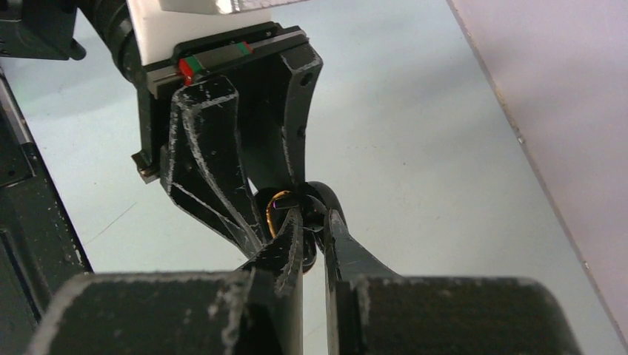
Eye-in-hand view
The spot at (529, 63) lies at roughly 55.0 cm from the camera.
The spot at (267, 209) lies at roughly 16.9 cm from the camera.
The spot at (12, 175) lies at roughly 36.8 cm from the camera.
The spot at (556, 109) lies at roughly 54.3 cm from the camera.
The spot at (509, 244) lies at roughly 55.6 cm from the camera.
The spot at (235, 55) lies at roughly 12.7 cm from the camera.
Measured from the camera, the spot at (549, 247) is 58.1 cm away.
